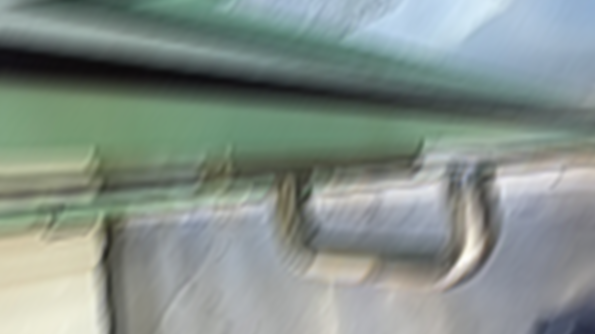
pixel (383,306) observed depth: 1.53 m
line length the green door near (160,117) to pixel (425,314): 1.46 m
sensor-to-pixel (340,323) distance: 1.72 m
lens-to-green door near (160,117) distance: 0.13 m
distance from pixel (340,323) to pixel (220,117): 1.75 m
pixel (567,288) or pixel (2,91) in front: Pixel (2,91)
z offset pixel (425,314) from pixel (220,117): 1.24 m
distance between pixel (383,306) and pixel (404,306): 0.10 m
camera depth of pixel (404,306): 1.46 m
